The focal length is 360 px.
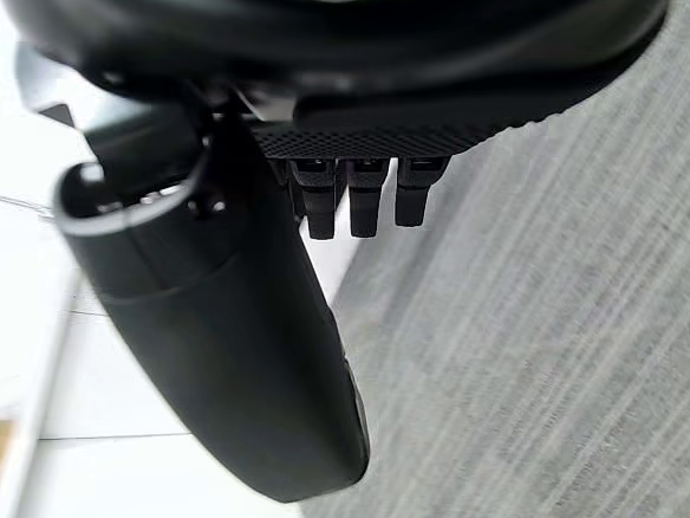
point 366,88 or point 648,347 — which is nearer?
point 366,88

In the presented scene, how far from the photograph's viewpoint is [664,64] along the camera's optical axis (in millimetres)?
581

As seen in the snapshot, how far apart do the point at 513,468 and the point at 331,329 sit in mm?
741

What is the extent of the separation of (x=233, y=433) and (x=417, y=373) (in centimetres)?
85.1

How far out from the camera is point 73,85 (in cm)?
4.9

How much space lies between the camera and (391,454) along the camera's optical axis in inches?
34.15

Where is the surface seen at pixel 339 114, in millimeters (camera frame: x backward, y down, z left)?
(-58, -24, 1)

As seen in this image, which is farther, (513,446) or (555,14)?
(513,446)

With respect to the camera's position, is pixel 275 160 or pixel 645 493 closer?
pixel 275 160

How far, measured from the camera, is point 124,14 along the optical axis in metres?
0.042

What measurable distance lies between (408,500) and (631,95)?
0.924 metres

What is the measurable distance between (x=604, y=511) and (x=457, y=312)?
0.401 m

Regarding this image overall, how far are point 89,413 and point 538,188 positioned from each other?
120.8 centimetres

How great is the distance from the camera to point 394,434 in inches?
34.51

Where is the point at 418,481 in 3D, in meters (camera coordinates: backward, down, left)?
(-0.794, 0.491, -0.162)

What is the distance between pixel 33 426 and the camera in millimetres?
875

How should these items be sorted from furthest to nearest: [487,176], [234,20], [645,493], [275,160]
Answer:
[487,176] → [645,493] → [275,160] → [234,20]

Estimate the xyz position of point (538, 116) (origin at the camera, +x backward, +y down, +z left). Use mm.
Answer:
(-60, -24, -33)

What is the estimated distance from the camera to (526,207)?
727 mm

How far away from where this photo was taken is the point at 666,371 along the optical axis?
505 mm

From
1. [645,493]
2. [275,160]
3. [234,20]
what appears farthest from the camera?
[645,493]

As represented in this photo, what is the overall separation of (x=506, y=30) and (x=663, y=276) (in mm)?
671

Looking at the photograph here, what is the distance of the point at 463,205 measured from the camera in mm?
854
